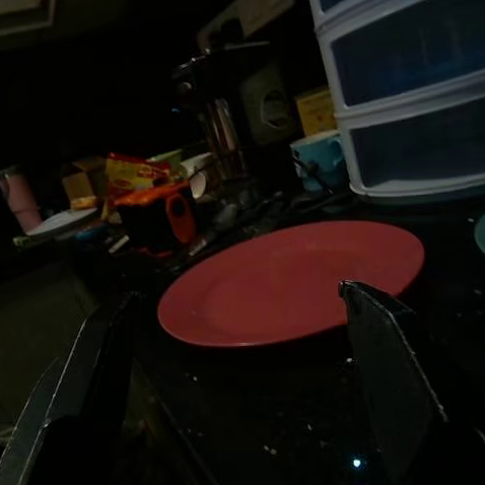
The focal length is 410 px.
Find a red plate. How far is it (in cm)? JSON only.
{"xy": [264, 291], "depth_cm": 36.8}
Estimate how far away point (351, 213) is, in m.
0.50
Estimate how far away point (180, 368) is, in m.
0.29
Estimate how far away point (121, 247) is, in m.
0.75
